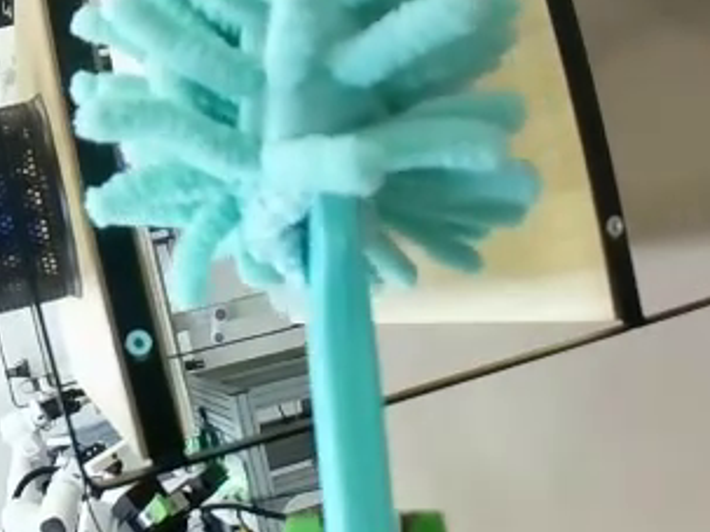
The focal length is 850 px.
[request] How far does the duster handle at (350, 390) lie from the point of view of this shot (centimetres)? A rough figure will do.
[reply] 13 centimetres.
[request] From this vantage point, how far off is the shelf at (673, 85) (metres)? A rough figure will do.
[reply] 0.46 metres.
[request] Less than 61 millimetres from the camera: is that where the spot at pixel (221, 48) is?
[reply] No.
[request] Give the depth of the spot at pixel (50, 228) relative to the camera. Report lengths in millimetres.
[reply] 301 millimetres.
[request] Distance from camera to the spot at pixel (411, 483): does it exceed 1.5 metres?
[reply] No.
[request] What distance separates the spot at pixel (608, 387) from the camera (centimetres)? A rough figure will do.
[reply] 58 centimetres.
